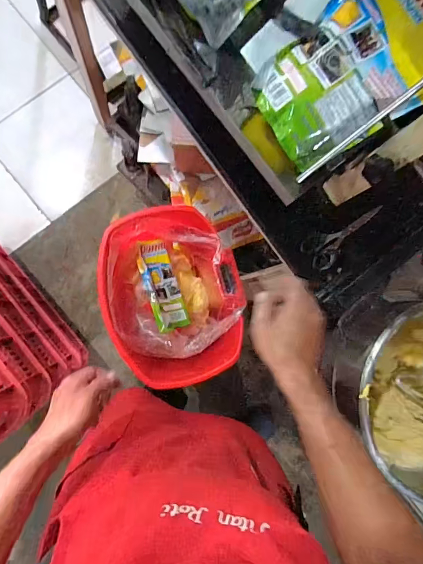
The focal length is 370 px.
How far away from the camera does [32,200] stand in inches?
54.45

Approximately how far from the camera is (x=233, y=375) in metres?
1.368

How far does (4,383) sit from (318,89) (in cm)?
66.4

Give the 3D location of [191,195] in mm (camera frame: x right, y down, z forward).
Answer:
(-60, -258, 1115)

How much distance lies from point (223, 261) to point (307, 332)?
409mm

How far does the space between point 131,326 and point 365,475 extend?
601 mm

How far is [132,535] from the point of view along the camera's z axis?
28.7 centimetres

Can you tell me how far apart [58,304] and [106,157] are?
0.584m

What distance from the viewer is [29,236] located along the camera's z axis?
53.97 inches

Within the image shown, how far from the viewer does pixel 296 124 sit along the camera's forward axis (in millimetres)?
425

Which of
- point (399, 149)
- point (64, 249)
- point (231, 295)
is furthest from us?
point (64, 249)

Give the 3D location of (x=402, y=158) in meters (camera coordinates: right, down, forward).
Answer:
(0.208, -0.134, 0.408)

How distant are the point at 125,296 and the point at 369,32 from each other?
69.6 centimetres

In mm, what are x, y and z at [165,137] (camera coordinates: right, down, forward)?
(-133, -417, 1083)

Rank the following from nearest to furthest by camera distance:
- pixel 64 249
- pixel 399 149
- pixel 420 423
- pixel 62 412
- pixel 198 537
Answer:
pixel 198 537 → pixel 399 149 → pixel 62 412 → pixel 420 423 → pixel 64 249

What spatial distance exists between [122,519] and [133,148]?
42.37 inches

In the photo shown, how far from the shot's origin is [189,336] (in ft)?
3.093

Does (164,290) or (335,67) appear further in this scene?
(164,290)

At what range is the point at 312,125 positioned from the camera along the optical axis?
1.387ft

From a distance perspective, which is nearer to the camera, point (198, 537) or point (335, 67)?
point (198, 537)

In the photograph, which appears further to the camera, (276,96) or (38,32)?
(38,32)

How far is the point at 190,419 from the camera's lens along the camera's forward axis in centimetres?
77.7

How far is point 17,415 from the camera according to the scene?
665 mm
